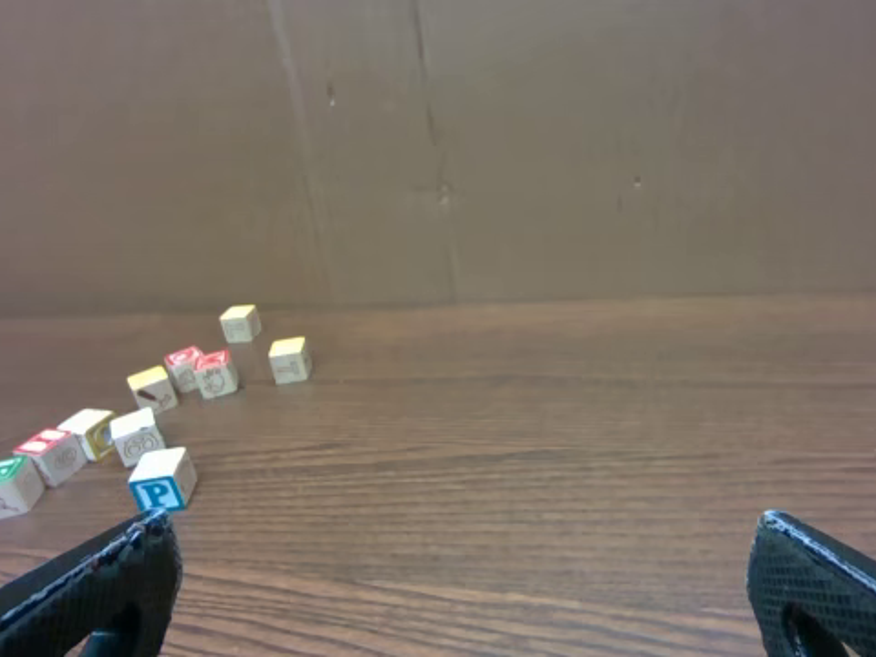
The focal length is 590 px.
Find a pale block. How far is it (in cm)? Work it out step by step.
Location: (53, 449)
Edge pixels: (35, 435), (74, 473)
Span in the image = √((74 − 35)² + (473 − 435)²) = 54 px
Real span ≈ 4.1 cm
Distance from the camera = focal length × real span / span in the image = 590 × 4.1 / 54 = 44.8 cm
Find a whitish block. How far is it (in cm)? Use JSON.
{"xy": [4, 491], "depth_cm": 40.5}
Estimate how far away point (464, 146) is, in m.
0.580
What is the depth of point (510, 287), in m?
0.635
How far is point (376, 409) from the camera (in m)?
0.479
